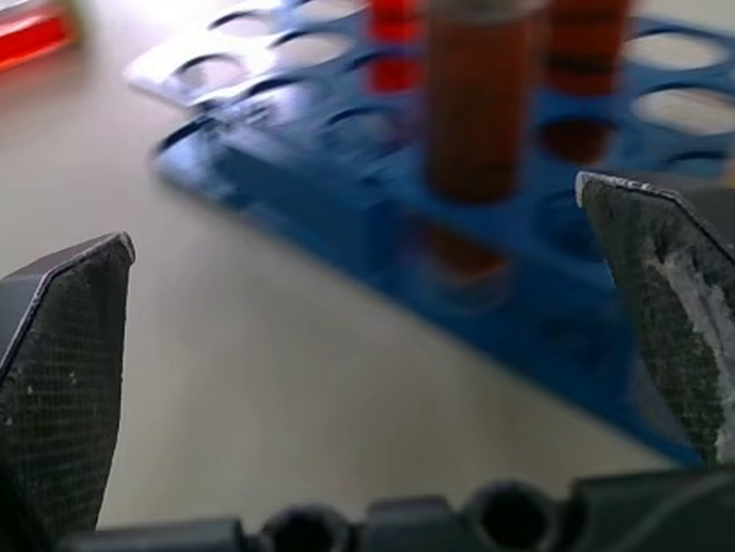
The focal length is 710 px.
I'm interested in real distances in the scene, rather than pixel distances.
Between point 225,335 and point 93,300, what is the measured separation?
0.12 meters

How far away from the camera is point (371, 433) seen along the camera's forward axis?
18.2cm

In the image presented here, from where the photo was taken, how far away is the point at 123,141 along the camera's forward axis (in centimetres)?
27.1

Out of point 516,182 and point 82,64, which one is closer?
point 516,182

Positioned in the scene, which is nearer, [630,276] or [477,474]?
[630,276]

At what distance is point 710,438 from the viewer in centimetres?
7.7

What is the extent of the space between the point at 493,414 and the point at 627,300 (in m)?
0.10

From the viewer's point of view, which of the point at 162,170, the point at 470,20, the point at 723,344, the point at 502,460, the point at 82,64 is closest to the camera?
the point at 723,344

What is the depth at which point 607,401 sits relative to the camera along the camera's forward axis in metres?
0.18

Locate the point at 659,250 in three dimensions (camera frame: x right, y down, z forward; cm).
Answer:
(3.3, -0.3, 8.5)

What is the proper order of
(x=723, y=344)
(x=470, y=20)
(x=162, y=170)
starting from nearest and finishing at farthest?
(x=723, y=344) → (x=470, y=20) → (x=162, y=170)

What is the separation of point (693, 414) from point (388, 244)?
4.90 inches

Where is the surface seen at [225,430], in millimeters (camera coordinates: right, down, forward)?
(-37, 39, 180)

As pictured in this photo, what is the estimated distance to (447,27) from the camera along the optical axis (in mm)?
147

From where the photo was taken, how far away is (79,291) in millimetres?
81

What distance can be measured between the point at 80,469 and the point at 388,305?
146 mm

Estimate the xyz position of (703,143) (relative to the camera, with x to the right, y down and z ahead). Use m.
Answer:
(0.091, -0.036, 0.198)

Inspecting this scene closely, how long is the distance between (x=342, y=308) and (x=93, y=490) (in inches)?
5.46

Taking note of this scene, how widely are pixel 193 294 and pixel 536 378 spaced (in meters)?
0.10

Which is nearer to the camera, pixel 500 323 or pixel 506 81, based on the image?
pixel 506 81

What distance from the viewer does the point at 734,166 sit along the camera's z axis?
0.608ft

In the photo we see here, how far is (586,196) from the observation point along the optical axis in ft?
0.34

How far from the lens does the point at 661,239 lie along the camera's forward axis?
0.08 metres
